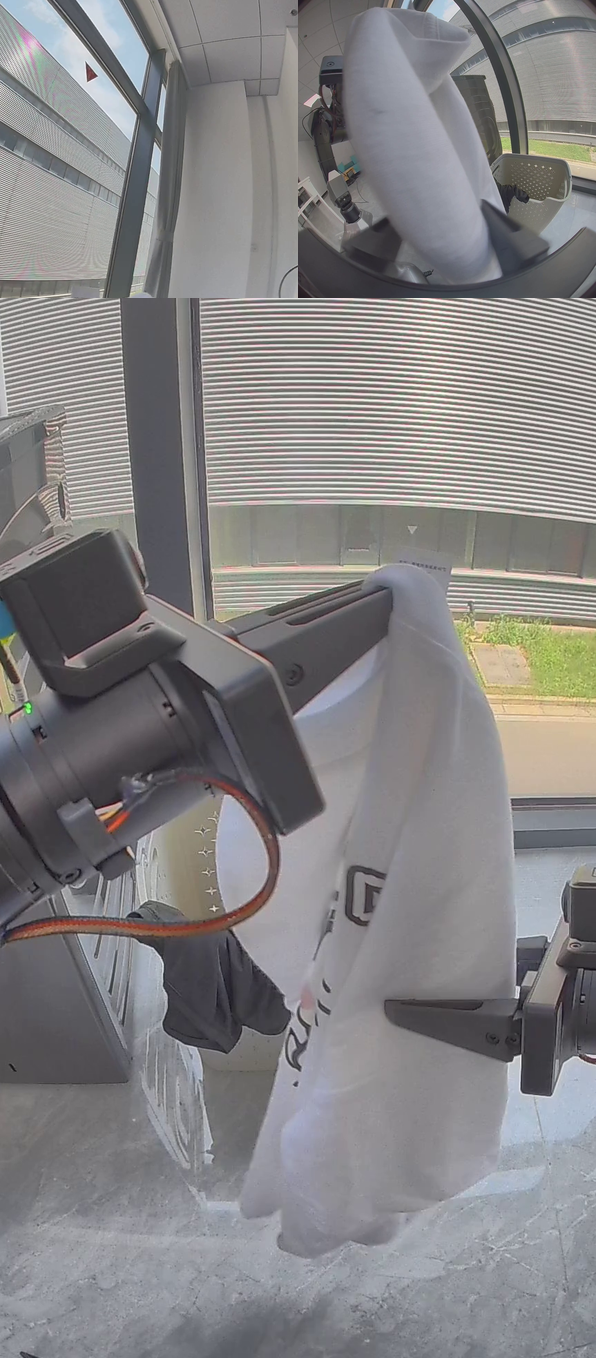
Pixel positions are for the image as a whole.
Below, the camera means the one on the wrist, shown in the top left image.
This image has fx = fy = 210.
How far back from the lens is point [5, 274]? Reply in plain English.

Looking through the camera, point [5, 274] is about 0.60 m away.

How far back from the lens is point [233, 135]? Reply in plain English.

Looking through the camera, point [233, 135] is about 2.07 m away.

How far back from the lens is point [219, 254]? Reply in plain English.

Looking through the camera, point [219, 254] is about 1.58 m away.

